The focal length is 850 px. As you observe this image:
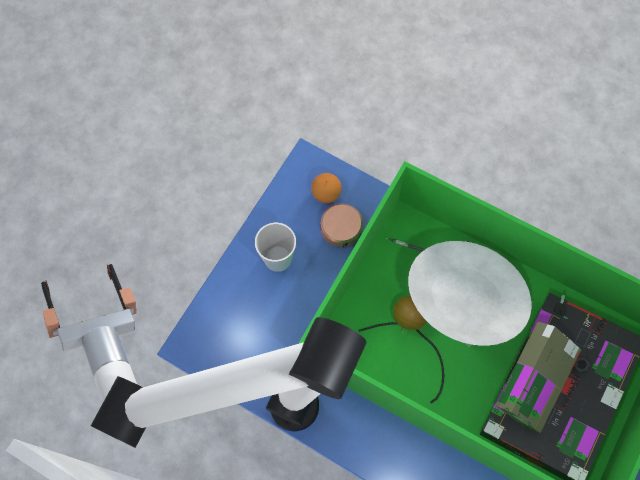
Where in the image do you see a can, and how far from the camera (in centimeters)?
(341, 225), 170.0 centimeters

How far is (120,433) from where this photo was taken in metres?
1.156

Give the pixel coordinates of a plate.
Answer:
(469, 293)

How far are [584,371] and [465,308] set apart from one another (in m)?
0.251

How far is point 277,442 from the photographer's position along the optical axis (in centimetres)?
236.5

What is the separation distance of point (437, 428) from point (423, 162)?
1.284 metres

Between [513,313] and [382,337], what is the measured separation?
0.857 ft

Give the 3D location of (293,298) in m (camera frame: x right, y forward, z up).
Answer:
(-0.053, 1.687, -0.116)

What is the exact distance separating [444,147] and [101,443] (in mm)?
1351

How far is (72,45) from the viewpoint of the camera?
109.81 inches

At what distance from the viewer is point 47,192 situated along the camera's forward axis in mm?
2616

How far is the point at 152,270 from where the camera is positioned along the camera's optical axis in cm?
253.2

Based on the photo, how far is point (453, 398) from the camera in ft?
5.308

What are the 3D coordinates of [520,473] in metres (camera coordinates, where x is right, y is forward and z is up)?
(0.347, 1.470, -0.404)

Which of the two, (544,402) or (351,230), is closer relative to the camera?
(544,402)

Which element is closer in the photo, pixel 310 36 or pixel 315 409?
pixel 315 409

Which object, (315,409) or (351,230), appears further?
(351,230)

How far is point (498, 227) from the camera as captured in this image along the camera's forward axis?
5.310 feet

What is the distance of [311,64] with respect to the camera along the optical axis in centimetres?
276.5
